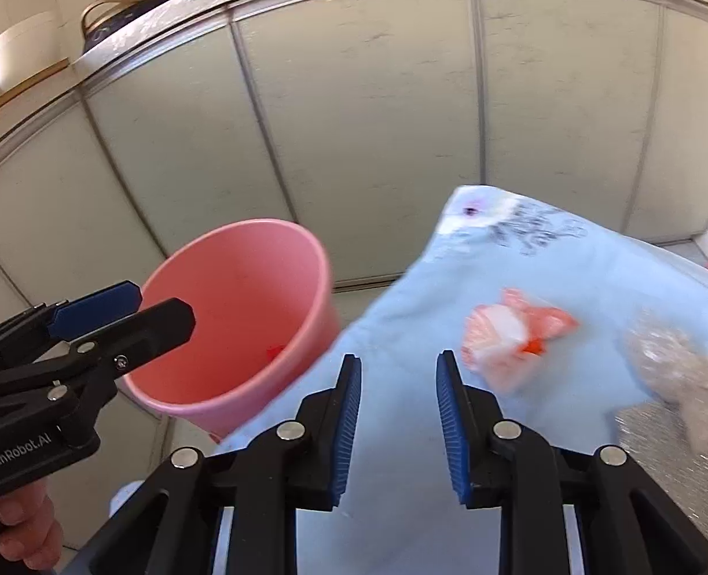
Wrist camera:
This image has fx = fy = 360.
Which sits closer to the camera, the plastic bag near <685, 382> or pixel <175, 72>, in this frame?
The plastic bag near <685, 382>

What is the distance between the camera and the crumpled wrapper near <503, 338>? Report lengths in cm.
18.1 centimetres

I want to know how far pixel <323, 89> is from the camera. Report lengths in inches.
21.3 inches

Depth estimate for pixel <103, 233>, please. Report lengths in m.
0.621 metres

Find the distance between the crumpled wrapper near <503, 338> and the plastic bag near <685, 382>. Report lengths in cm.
12.1 centimetres

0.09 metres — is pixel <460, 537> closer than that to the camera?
Nope

